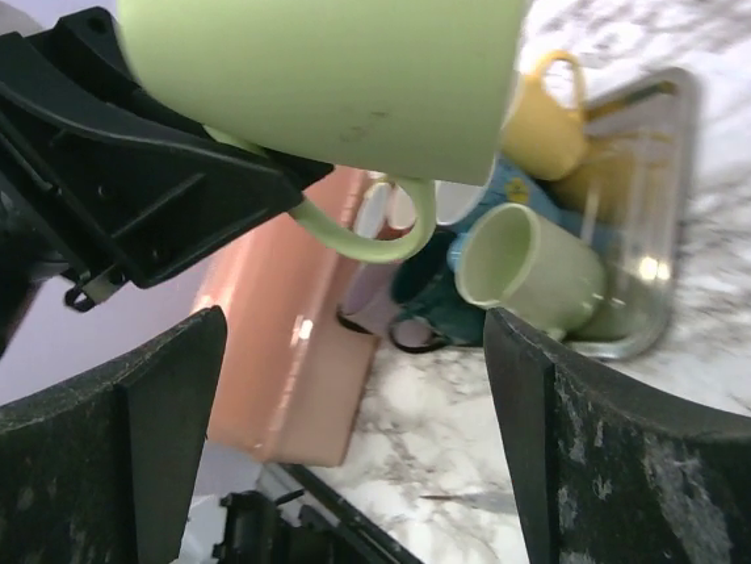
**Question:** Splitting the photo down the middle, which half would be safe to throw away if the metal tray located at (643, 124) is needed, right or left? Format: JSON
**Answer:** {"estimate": "left"}

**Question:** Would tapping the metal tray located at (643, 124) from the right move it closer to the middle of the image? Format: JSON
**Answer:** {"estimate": "yes"}

